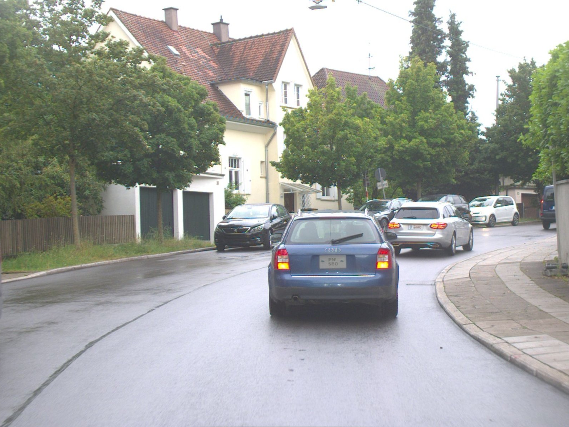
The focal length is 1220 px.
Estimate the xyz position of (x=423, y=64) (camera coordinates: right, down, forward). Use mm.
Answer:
(6574, -7025, 57847)

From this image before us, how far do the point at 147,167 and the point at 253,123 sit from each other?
19286mm

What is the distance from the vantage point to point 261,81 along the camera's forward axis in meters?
57.1

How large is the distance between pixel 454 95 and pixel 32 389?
1971 inches

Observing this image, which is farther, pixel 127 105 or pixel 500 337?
pixel 127 105

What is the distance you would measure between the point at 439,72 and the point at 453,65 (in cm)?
1029

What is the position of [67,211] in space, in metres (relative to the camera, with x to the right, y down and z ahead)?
(-7.11, -0.05, 39.90)

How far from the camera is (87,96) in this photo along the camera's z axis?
31.3 metres

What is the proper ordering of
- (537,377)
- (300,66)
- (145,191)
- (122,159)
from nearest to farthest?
(537,377)
(122,159)
(145,191)
(300,66)

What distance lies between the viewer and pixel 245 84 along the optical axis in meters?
57.0

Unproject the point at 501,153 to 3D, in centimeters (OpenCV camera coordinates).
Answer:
(1181, -321, 6629)

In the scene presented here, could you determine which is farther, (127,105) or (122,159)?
(122,159)

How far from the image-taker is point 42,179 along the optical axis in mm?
38154

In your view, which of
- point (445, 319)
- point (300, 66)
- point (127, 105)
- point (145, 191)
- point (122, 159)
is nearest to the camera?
point (445, 319)

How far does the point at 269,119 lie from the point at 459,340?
4342cm

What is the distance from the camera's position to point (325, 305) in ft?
49.8

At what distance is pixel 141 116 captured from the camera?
105ft

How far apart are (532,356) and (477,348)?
4.36ft

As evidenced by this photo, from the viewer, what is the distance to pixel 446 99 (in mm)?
57758

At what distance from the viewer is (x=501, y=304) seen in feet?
57.3

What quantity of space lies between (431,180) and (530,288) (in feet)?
125

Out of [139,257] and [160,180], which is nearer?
[139,257]

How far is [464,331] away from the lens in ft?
49.4
